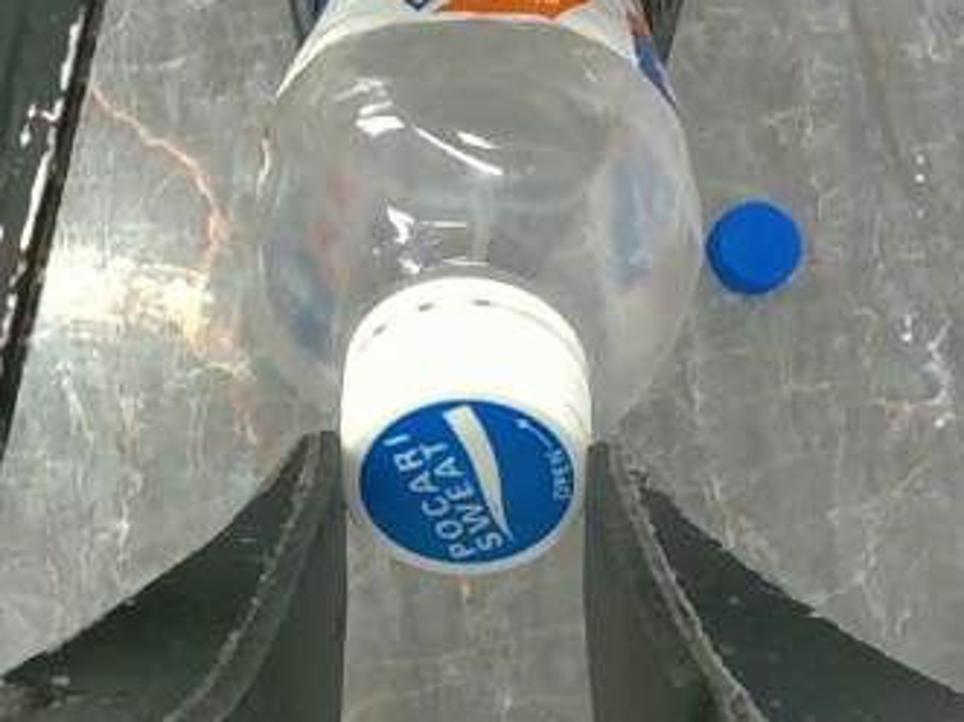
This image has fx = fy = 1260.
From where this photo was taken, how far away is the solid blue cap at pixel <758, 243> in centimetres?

42.1 cm

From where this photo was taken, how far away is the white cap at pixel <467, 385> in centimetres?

13.6 cm

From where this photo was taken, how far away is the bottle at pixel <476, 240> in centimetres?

16.1 cm

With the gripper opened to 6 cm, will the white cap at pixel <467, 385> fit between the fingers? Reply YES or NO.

YES

